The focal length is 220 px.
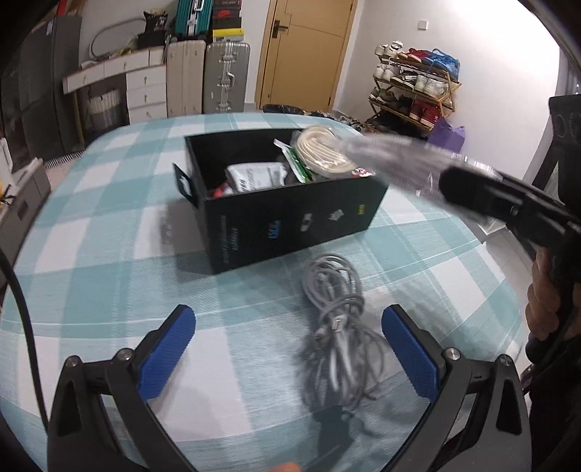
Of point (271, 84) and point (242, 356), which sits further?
point (271, 84)

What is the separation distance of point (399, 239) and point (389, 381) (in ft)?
0.555

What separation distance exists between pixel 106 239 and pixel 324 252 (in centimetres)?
22.2

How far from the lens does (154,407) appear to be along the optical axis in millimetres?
91

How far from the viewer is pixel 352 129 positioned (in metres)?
0.557

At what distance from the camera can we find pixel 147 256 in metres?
0.170

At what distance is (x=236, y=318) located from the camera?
0.150 meters

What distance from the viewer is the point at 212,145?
0.699 ft

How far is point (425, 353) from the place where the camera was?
6.5 cm

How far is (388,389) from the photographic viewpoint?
12.5 centimetres

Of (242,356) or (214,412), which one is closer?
(214,412)

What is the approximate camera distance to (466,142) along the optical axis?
1.023m

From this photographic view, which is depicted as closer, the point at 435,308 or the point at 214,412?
the point at 214,412

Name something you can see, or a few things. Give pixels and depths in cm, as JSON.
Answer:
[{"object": "checked cloth", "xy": [109, 254], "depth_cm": 16.1}, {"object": "black box", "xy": [291, 225], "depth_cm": 17.6}]

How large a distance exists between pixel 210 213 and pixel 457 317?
25.2 centimetres

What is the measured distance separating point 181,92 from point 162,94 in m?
0.161

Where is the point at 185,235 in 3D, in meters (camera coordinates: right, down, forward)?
(-0.098, -0.006, 0.196)

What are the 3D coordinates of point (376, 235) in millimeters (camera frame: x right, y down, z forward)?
(99, -6, 242)
